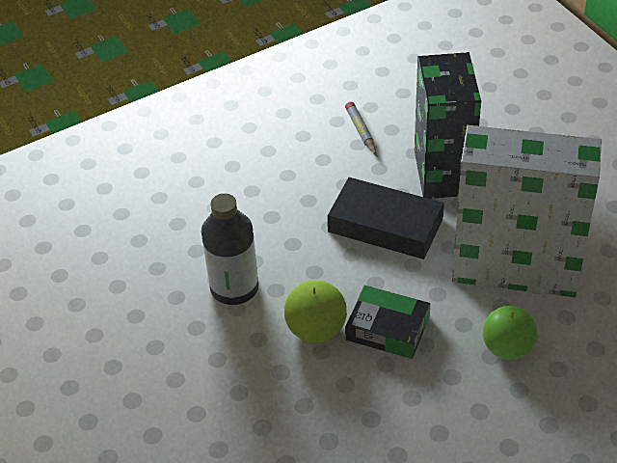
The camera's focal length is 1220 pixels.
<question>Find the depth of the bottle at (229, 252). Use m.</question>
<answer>1.43</answer>
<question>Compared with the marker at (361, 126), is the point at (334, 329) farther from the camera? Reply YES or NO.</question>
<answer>NO</answer>
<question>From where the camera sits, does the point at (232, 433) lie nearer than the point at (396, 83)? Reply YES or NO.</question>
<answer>YES</answer>
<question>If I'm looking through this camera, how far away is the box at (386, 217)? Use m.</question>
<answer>1.55</answer>
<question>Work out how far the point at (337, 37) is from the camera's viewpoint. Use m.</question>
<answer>1.85</answer>
